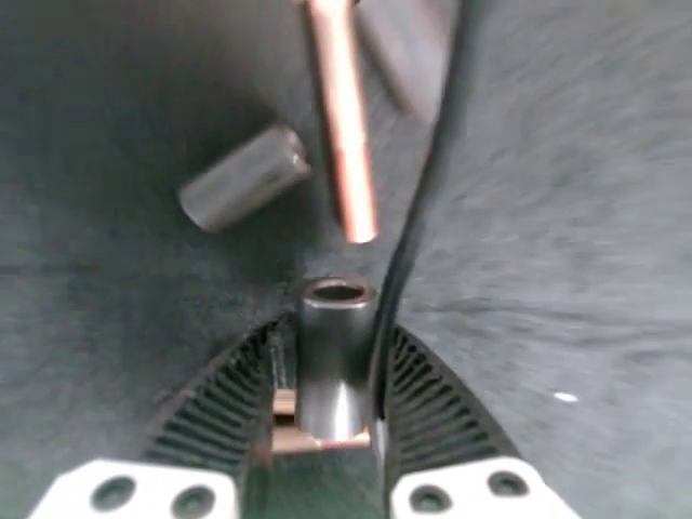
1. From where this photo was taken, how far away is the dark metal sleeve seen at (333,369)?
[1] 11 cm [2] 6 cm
[1]
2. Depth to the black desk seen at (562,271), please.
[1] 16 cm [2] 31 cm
[1]
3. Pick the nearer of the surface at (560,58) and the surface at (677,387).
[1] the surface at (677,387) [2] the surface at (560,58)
[2]
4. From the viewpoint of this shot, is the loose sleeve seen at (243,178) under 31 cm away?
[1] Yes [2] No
[1]
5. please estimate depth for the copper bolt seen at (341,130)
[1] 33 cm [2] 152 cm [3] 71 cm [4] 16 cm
[4]
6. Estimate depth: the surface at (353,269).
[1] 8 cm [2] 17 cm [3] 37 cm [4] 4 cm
[2]
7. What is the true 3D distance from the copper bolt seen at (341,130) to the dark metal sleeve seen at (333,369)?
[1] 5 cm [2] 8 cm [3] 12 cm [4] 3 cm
[2]
